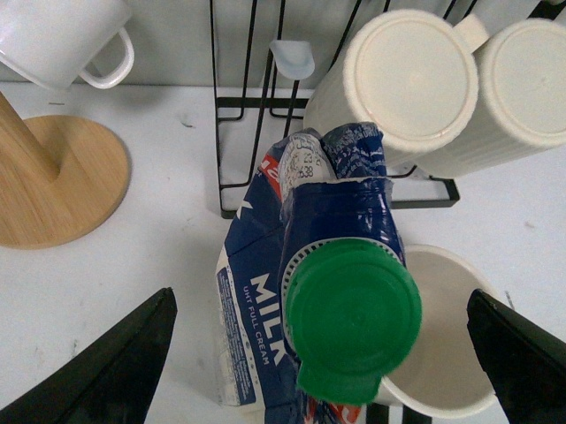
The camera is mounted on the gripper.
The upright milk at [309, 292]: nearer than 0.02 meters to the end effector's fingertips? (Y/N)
N
